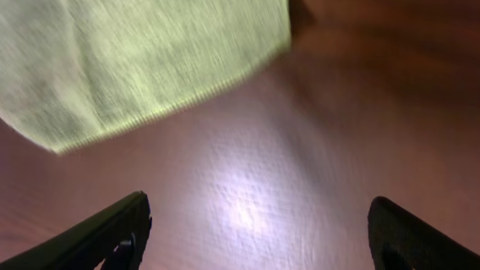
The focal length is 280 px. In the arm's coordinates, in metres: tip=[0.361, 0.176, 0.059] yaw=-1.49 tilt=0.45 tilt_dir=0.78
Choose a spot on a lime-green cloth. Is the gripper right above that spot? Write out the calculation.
Lime-green cloth: pixel (123, 41)
Where the gripper would land: (293, 167)
Gap right in the picture ≈ -0.117 m
Gap up in the picture ≈ 0.077 m
Picture right, in the arm's axes = (cos(yaw), sin(yaw)) = (cos(-1.49), sin(-1.49)) = (0.081, -0.997)
Picture up, in the arm's axes = (-sin(yaw), cos(yaw)) = (0.997, 0.081)
Move = gap right × picture right + gap up × picture up = -0.117 × (0.081, -0.997) + 0.077 × (0.997, 0.081) = (0.067, 0.123) m
New position = tip + move = (0.361, 0.176) + (0.067, 0.123) = (0.428, 0.299) m
Length of the move = √(0.067² + 0.123²) = 0.140 m
Lined up (within 0.02 m)? 0.140 ≥ 0.02, so no
